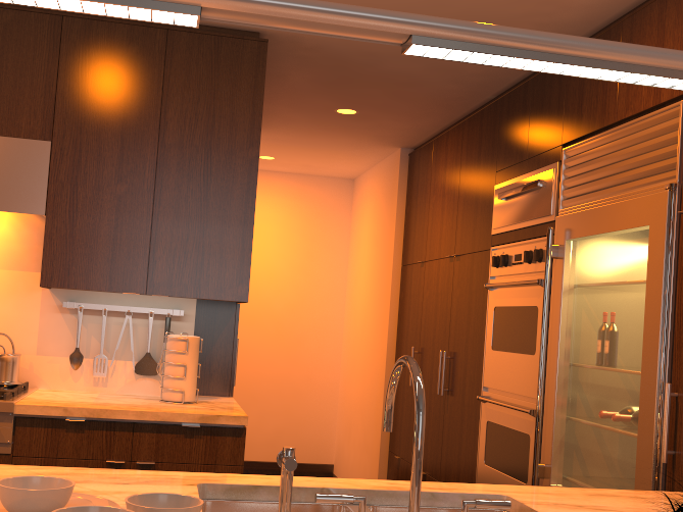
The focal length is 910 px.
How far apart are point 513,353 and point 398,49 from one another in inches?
59.4

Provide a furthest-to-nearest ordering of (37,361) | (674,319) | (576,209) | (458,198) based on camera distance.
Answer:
1. (458,198)
2. (37,361)
3. (576,209)
4. (674,319)

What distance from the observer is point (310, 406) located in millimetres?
7859

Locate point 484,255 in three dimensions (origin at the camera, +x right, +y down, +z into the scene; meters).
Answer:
(0.75, 0.00, 4.77)

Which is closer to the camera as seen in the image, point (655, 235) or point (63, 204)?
point (655, 235)

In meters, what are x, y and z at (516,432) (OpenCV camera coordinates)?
(0.80, 0.81, 4.12)

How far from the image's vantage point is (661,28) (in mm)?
3210

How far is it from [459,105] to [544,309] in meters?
1.76

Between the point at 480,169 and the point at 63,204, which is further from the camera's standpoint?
the point at 480,169

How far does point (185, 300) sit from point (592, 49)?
9.37ft

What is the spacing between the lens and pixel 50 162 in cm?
385

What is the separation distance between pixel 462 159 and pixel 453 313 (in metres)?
0.89

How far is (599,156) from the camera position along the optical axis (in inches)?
142

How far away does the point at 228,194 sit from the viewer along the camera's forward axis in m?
3.99

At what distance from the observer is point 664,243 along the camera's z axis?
3.01 metres

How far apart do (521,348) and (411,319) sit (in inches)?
75.2

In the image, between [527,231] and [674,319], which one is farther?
[527,231]

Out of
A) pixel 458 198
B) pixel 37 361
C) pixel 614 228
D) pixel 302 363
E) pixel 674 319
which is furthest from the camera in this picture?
pixel 302 363

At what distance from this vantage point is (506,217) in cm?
445

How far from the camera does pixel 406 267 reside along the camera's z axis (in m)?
6.27

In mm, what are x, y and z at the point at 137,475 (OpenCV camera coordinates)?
(-484, 521, 2126)

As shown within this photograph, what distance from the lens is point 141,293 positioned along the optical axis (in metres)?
3.89

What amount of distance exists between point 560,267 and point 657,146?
766mm
